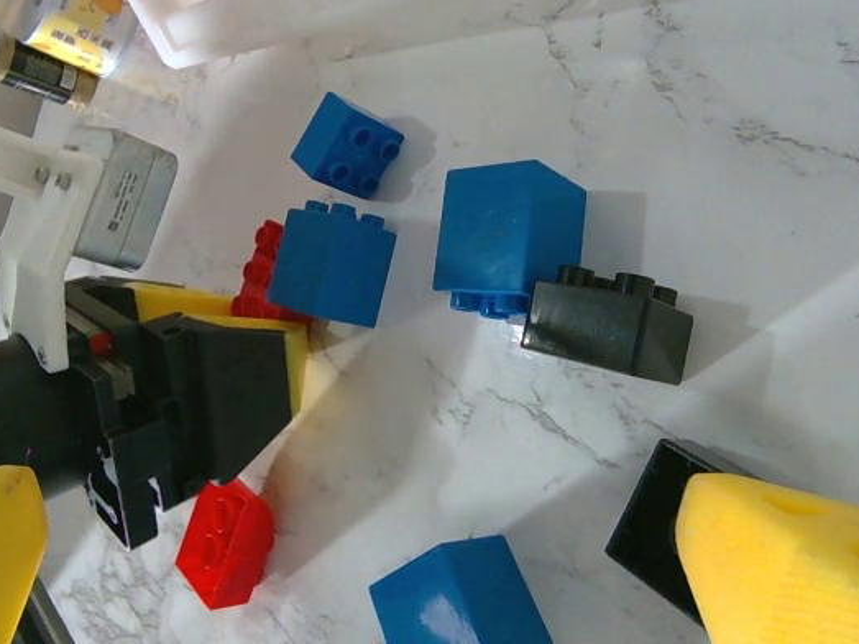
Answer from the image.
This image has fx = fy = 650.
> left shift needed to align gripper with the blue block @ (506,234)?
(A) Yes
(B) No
B
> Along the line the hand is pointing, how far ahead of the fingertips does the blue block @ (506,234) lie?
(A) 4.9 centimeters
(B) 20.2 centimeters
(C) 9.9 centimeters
C
